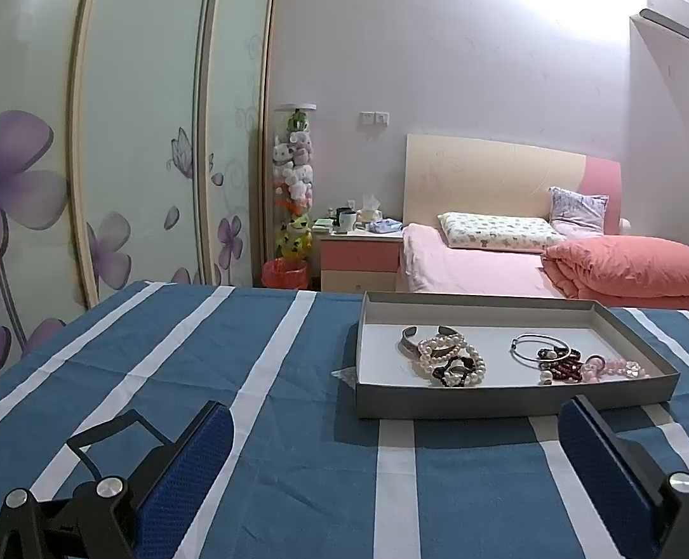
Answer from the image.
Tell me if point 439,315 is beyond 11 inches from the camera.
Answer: yes
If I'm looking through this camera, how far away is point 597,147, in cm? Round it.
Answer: 210 centimetres
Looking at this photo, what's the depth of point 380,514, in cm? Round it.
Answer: 21 centimetres
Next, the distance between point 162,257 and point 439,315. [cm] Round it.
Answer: 117 centimetres
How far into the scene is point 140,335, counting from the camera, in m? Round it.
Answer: 0.43 metres
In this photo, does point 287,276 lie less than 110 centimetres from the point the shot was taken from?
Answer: no
